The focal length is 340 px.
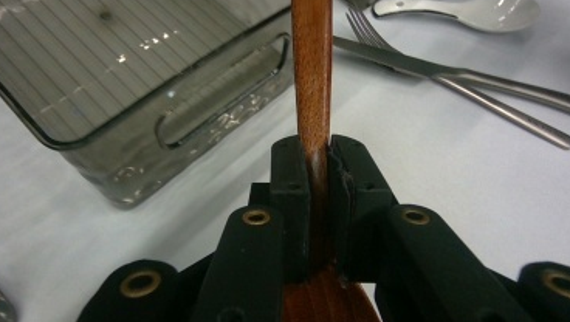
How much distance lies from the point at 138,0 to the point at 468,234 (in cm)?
27.8

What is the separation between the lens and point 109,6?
0.784 feet

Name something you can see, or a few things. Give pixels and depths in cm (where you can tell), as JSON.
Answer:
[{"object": "brown wooden handle", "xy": [312, 53], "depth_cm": 9.4}, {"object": "fork", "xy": [482, 104], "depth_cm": 24.7}, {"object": "knife", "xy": [449, 71], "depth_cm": 24.7}, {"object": "smoky clear bin", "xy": [110, 68]}, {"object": "white spoon", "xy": [474, 11], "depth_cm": 28.1}, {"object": "white table", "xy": [457, 192], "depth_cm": 21.6}]

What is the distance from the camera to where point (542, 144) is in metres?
0.242

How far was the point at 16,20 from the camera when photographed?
224mm

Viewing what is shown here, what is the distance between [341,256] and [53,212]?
0.546 ft

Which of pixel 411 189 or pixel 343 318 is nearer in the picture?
pixel 343 318

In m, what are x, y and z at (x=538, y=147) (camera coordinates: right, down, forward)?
(0.182, -0.010, 0.241)

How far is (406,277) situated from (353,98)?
18.9 centimetres

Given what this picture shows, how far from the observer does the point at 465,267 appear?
2.26 inches

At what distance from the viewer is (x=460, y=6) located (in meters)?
0.279

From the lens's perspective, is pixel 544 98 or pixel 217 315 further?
pixel 544 98

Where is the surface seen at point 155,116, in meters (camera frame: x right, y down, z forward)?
(-0.053, -0.018, 0.137)

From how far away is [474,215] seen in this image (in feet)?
0.691

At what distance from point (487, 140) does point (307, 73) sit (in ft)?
0.644

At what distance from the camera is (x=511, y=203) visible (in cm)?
21.8

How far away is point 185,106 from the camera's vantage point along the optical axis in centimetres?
21.1

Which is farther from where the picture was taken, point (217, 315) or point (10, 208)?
point (10, 208)
